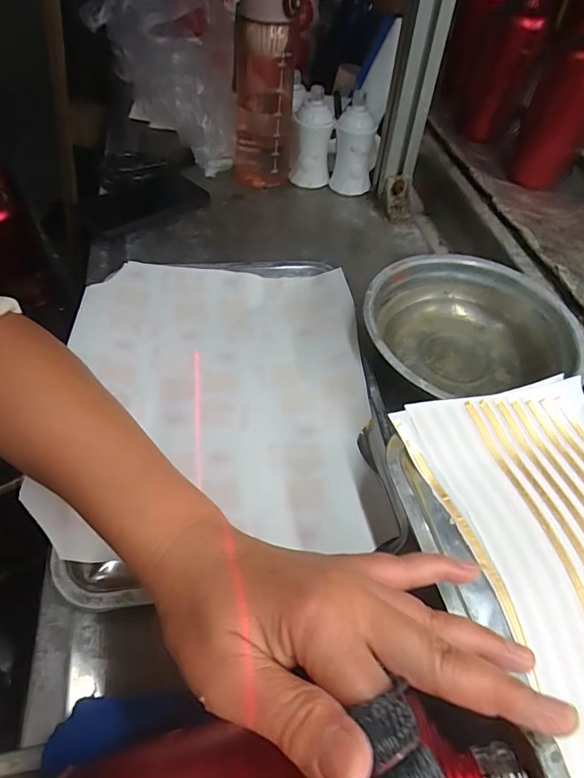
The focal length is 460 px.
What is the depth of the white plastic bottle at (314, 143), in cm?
63.5
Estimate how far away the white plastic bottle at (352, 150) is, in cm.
62.4
